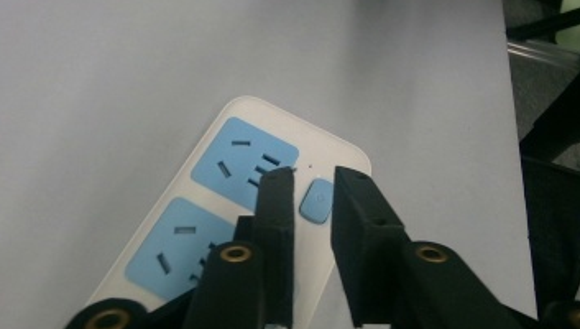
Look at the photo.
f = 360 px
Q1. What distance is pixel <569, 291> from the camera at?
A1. 27.6 cm

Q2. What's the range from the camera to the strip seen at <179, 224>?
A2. 12.9 cm

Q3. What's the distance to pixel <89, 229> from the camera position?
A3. 15.2 cm

